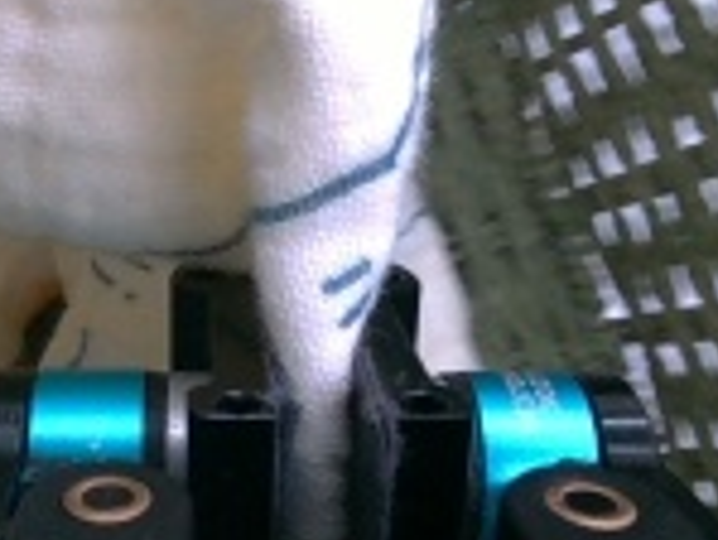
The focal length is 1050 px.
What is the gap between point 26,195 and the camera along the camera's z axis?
8.6 cm

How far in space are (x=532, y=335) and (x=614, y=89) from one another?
0.154 ft

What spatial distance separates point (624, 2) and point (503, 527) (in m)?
0.132

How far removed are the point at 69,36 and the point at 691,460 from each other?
155mm

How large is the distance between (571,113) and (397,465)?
5.40 inches

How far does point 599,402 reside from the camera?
0.087 metres

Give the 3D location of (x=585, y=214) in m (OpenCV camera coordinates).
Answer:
(0.042, -0.011, 0.209)

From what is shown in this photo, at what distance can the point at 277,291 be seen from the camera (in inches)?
3.41

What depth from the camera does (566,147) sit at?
8.19 inches

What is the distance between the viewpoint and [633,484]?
7.8cm

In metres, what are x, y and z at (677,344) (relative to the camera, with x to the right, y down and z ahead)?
(0.055, 0.013, 0.199)

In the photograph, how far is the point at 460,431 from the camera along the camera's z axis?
8.1cm

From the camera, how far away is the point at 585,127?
0.203m

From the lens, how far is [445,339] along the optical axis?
0.645 ft

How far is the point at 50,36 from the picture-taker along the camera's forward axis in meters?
0.085

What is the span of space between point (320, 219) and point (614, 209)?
0.127m

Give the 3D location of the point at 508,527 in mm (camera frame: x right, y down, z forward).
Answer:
(10, 18, 74)

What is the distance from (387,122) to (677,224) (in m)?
0.116
